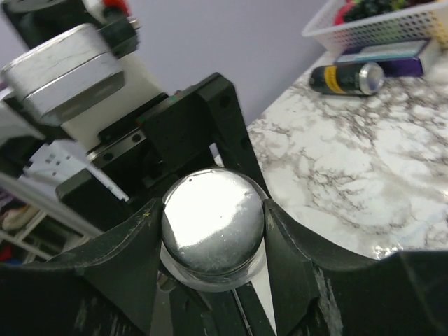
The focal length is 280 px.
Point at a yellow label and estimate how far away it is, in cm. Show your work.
Position in the image: (330, 70)
Opposite edges: (328, 67), (336, 92)
Size in the image = sqrt((336 - 328)^2 + (92 - 67)^2) = 26 px
Real size ≈ 5.4 cm
Distance from the camera = focal length * real size / size in the image = 280 * 5.4 / 26 = 58.2 cm
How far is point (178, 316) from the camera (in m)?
0.47
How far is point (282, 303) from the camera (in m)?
0.10
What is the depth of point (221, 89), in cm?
16.1
